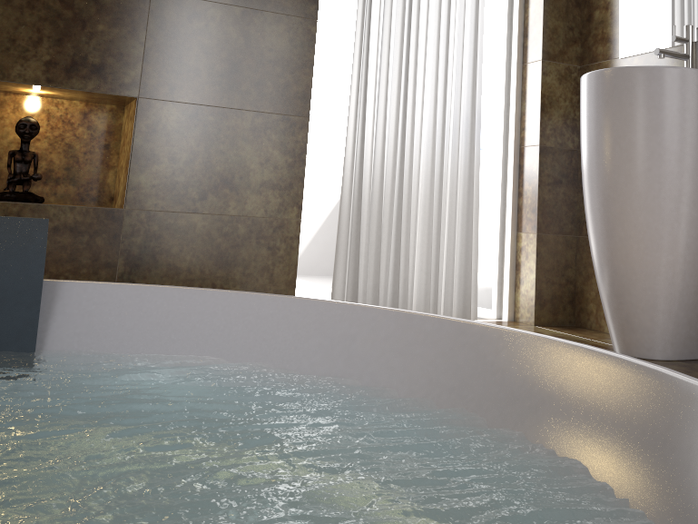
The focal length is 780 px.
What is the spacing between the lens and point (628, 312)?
8.18 feet

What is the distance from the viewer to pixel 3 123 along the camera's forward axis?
2.64 metres

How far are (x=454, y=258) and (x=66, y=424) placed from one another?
2.00 meters

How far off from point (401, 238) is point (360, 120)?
0.45m

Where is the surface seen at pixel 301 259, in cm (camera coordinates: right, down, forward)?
(-31, -3, 542)

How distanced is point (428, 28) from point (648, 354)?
138cm

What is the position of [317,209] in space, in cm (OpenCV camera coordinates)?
(-22, -36, 543)

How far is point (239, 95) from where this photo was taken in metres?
2.65

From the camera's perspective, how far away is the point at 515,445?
3.78ft

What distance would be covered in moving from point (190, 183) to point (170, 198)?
0.26ft

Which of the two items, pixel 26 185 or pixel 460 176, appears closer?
pixel 26 185

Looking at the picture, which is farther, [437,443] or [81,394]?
[81,394]

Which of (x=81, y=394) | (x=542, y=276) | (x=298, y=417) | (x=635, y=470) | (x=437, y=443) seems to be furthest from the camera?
(x=542, y=276)

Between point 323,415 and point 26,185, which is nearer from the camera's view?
point 323,415

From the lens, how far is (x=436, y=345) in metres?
1.43

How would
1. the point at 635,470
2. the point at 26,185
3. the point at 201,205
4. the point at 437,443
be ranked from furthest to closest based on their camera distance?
1. the point at 201,205
2. the point at 26,185
3. the point at 437,443
4. the point at 635,470

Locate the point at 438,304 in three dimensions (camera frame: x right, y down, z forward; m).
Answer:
(0.33, 0.15, 2.97)

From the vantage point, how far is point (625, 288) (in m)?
2.48

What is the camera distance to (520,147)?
10.7 ft

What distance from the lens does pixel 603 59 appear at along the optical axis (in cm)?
308

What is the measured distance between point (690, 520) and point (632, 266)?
172cm

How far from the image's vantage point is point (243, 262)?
2710 mm

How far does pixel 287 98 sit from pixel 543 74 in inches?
44.2
